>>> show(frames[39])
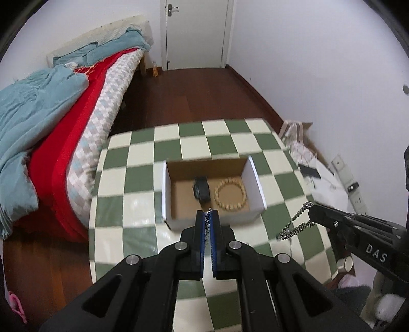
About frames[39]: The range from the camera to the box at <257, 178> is 300 mm.
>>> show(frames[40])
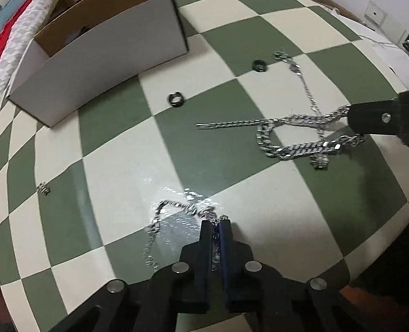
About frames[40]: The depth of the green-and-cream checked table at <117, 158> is 162 mm.
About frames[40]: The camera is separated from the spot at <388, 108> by 72 mm.
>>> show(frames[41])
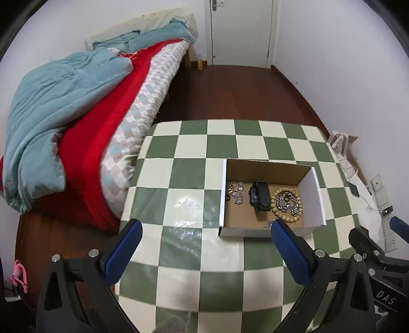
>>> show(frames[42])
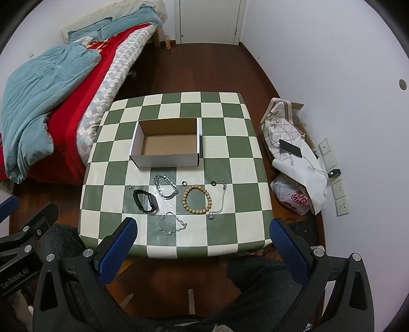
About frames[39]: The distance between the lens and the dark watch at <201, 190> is 298 mm.
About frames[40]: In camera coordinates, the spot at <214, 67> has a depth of 175 mm.
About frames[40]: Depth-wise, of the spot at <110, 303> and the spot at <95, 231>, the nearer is the spot at <110, 303>.
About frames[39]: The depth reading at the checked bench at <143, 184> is 358 mm.
